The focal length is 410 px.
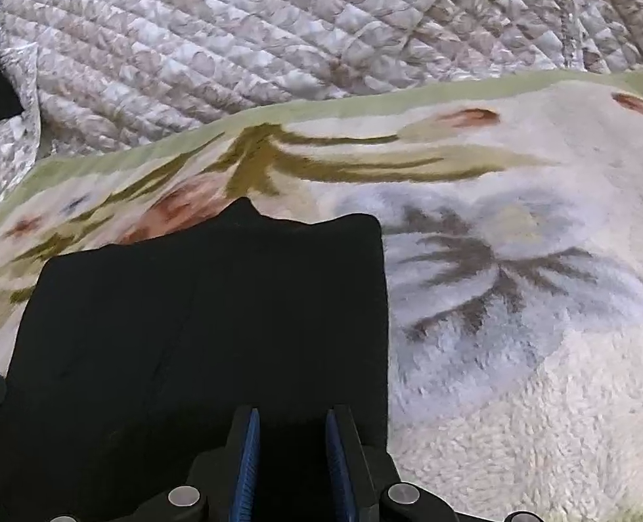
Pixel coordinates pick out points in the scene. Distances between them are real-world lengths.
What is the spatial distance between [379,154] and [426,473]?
0.25m

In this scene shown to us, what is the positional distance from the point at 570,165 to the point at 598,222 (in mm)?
66

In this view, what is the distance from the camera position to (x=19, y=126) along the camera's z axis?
49.7cm

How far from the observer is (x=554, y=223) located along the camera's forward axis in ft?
0.67

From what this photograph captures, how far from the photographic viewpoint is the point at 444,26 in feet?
1.32

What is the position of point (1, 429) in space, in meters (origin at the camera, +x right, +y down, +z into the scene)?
(-0.159, 0.078, 0.141)

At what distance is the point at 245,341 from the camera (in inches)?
6.03

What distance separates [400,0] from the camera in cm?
37.7

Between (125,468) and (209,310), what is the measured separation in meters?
0.07

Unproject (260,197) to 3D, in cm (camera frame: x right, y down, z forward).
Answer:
(-4.5, -4.8, 29.9)

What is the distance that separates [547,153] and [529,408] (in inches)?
8.26

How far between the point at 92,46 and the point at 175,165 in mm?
281

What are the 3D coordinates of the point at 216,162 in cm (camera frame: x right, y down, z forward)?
(-9.3, -9.1, 35.2)

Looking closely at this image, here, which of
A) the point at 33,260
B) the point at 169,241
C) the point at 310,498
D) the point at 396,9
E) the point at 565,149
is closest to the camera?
the point at 310,498

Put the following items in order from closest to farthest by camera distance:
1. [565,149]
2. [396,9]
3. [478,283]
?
[478,283]
[565,149]
[396,9]

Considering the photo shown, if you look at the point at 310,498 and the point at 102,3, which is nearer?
the point at 310,498

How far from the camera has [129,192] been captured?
384mm

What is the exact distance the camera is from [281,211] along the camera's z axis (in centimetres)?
27.6

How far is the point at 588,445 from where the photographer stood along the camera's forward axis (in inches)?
4.30

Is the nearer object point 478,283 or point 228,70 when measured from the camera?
point 478,283

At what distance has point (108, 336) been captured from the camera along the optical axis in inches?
6.52

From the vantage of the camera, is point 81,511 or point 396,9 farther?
point 396,9

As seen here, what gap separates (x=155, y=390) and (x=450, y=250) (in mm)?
159
